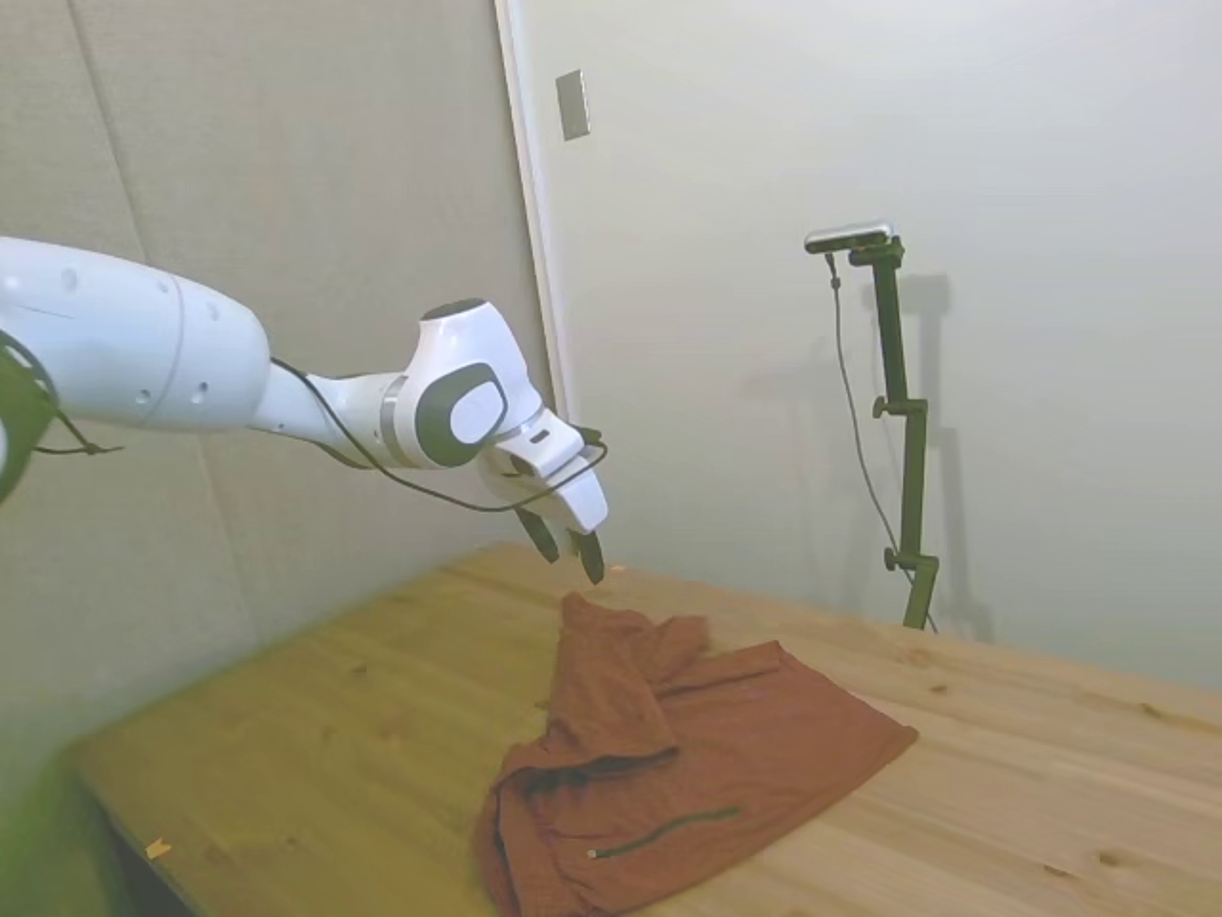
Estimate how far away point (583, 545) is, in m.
0.833
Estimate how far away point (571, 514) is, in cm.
76.9
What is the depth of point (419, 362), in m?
0.696
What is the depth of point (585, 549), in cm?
83.7
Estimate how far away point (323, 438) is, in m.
0.718
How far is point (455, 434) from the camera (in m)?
0.678
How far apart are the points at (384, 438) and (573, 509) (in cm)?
19.7
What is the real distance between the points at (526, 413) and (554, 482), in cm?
7.8
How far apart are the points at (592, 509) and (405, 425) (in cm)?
21.2
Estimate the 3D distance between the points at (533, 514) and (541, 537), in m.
0.033
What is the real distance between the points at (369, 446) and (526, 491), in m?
0.190
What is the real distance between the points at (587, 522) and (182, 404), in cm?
39.3
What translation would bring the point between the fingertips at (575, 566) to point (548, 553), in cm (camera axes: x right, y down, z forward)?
-3.4, -1.4, 2.1
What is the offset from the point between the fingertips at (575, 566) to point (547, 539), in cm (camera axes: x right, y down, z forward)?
-3.6, -3.1, 1.5
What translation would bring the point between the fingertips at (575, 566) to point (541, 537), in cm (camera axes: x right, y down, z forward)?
-4.2, -3.4, 0.9
